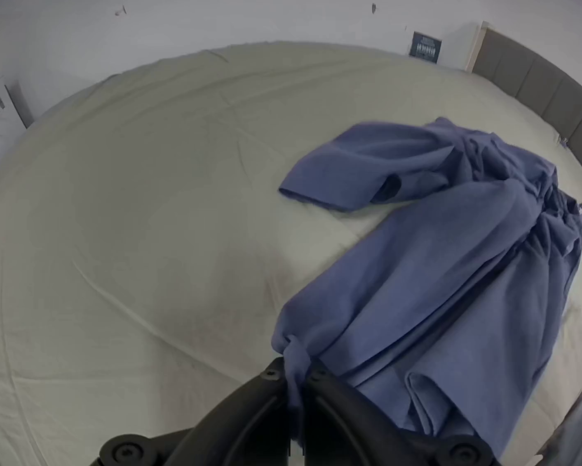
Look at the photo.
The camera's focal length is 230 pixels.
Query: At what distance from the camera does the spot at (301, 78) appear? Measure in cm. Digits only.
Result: 37.7
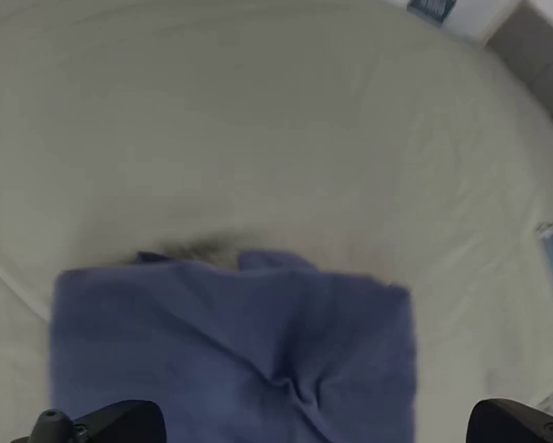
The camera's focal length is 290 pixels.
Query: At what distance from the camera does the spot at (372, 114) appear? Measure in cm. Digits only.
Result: 47.5
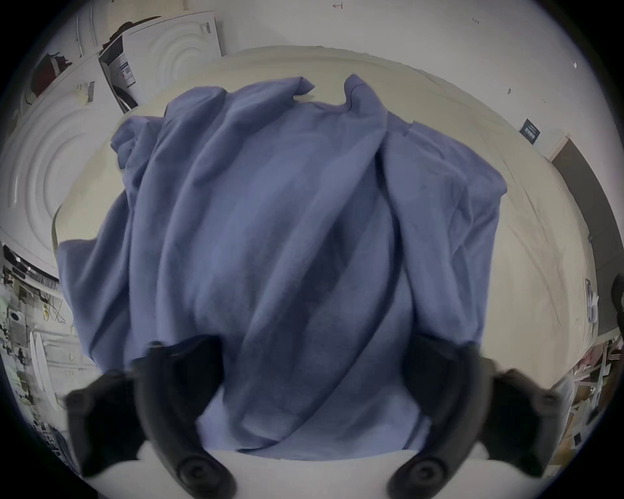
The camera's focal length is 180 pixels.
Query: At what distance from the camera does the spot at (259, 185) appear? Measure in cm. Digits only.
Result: 12.0
